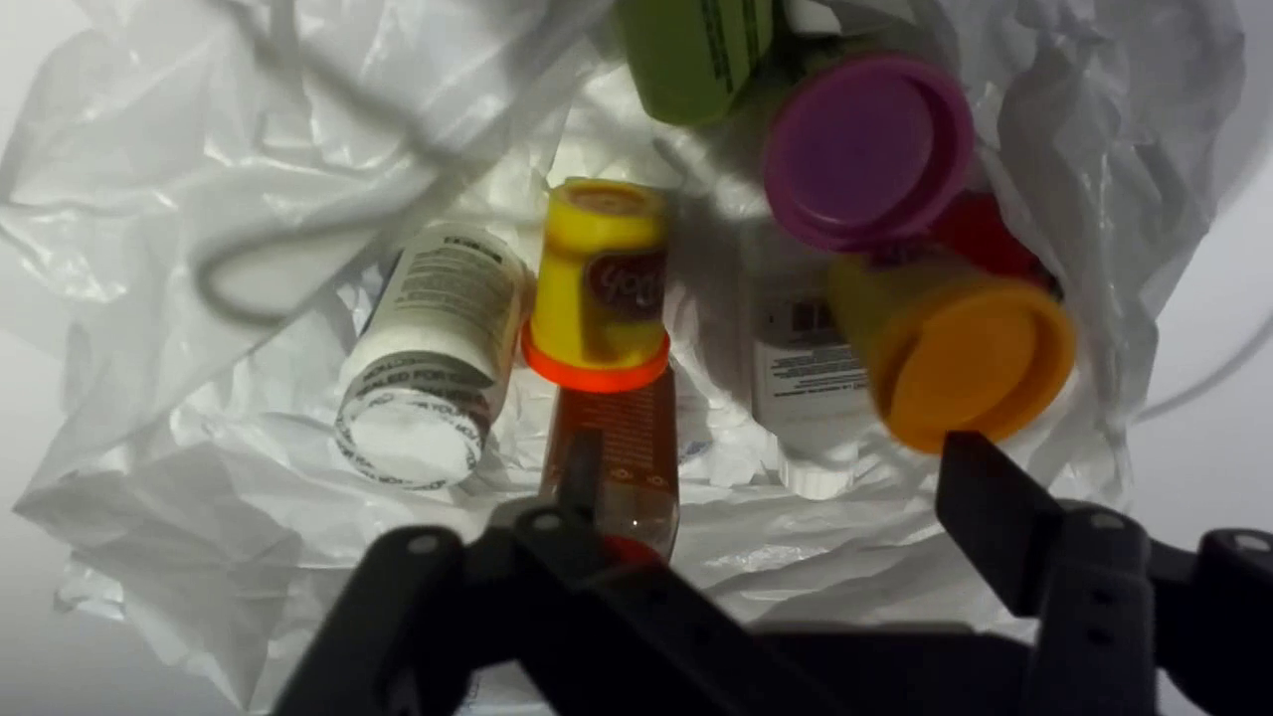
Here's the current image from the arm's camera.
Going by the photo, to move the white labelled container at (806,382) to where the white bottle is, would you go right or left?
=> left
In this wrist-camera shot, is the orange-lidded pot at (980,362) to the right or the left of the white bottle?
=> right
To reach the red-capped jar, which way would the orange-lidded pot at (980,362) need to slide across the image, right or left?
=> left
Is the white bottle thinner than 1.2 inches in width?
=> No
